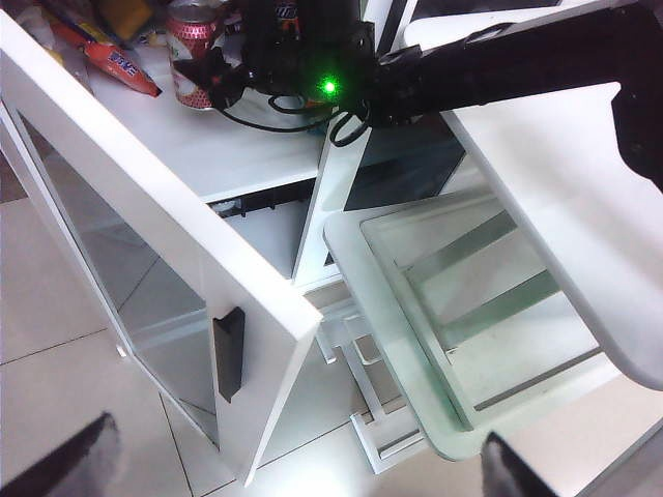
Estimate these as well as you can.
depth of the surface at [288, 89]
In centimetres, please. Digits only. 50.4
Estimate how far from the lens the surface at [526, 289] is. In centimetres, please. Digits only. 69.9
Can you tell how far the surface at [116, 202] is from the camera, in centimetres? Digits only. 29.3
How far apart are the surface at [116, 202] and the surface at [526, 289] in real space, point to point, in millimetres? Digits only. 587
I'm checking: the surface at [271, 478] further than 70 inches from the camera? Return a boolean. False
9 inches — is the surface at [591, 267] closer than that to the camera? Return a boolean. False
